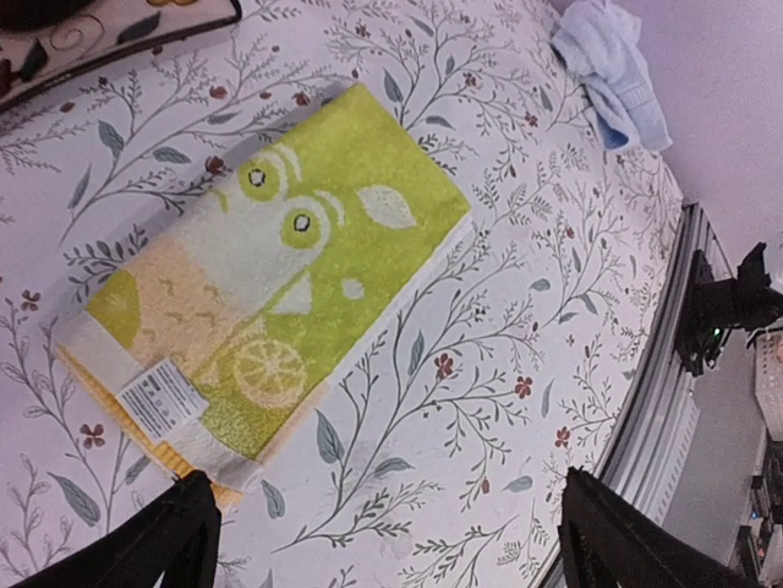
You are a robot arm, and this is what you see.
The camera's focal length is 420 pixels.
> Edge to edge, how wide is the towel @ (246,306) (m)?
Around 0.115 metres
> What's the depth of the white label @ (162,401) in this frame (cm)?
Around 16.8 centimetres
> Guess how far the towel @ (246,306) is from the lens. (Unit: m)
Around 0.200 metres
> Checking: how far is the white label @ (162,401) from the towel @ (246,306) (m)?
Around 0.063 metres
